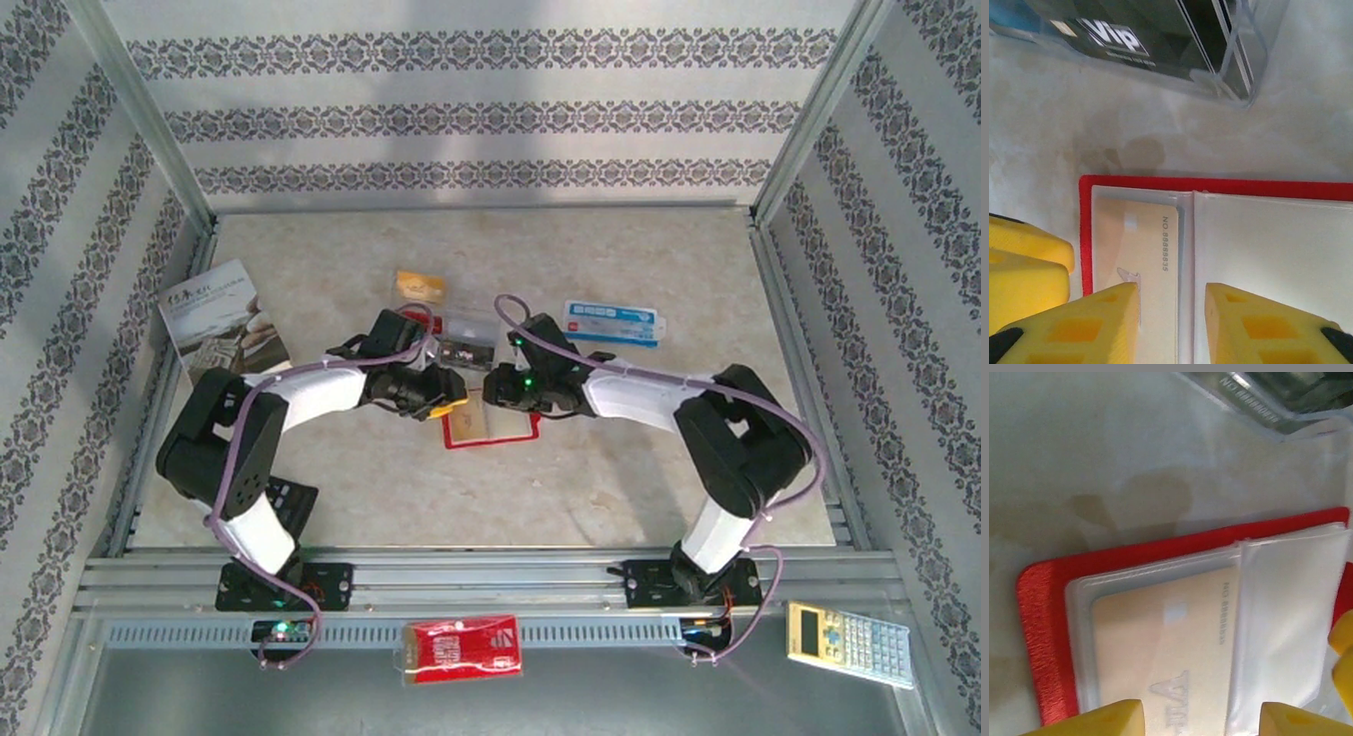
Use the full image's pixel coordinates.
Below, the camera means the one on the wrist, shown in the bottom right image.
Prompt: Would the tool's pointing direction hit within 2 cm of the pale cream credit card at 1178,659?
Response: yes

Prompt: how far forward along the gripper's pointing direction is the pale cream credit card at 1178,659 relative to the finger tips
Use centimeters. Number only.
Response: 3

